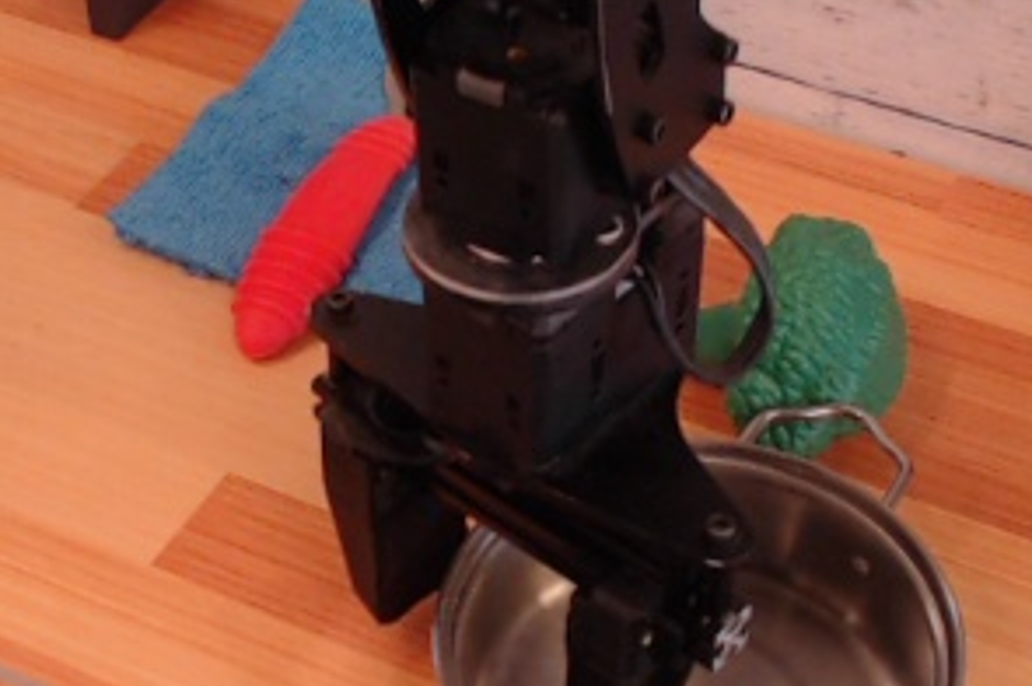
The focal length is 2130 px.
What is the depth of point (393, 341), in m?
0.404
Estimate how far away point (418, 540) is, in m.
0.434
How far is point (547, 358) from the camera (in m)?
0.360
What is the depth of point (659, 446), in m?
0.383
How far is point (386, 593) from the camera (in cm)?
43.4
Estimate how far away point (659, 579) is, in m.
0.375
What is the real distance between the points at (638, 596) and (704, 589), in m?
0.012
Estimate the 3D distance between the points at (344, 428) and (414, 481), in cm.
2.1
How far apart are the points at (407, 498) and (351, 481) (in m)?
0.017
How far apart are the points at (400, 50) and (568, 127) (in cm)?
3.3
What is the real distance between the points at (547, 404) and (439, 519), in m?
0.076
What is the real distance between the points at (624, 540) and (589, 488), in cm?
2.0
